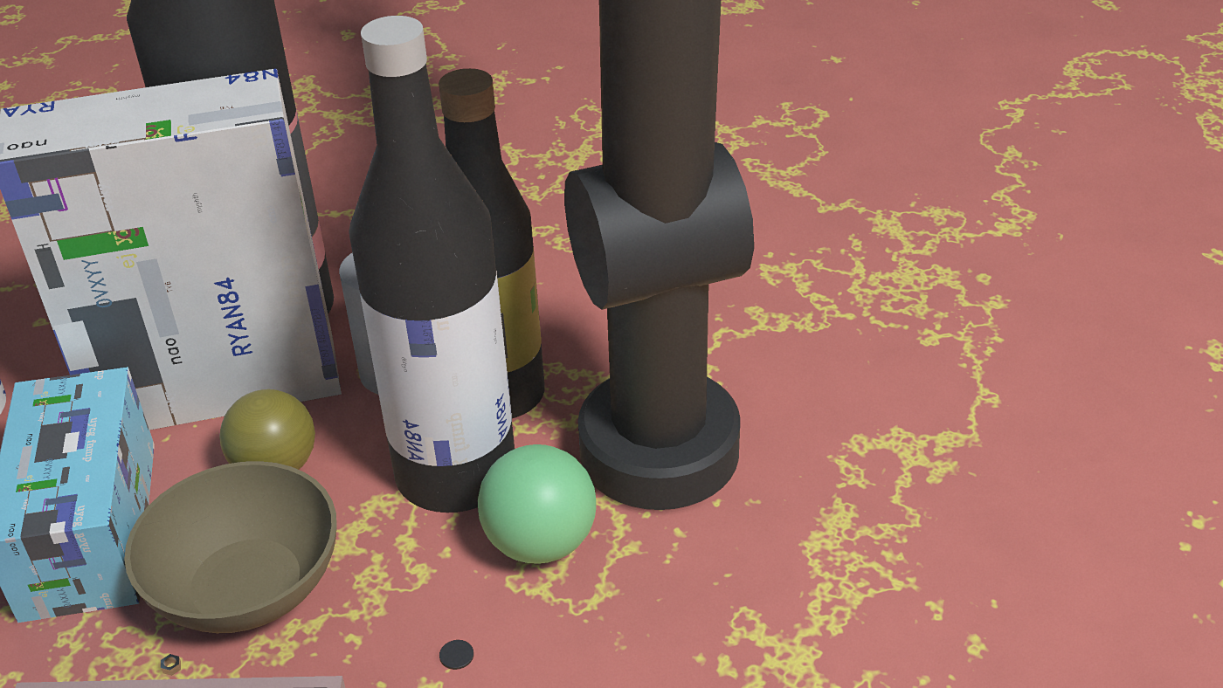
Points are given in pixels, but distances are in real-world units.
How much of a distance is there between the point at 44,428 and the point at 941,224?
641 mm

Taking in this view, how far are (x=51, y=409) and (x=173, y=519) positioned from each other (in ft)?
0.328

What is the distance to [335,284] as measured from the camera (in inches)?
40.07

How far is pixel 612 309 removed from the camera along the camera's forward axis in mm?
781

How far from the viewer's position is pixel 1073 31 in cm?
127.2

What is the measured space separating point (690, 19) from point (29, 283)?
61.3cm

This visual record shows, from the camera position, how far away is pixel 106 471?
782 mm

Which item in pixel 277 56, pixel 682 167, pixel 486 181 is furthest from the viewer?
pixel 277 56

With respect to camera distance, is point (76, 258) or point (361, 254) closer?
point (361, 254)

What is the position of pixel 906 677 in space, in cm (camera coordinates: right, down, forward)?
(15.7, 17.7, 74.2)

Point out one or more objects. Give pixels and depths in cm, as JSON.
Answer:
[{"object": "bowl", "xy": [232, 546], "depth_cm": 82.1}]

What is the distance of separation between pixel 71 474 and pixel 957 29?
2.872 ft

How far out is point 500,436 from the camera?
82.7 cm

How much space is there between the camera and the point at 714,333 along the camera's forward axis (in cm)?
96.3

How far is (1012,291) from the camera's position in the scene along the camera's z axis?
988 millimetres

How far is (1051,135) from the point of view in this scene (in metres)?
1.141

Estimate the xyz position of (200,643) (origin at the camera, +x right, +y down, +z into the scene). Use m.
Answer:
(-0.227, 0.166, 0.773)

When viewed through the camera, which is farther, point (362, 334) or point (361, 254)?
point (362, 334)
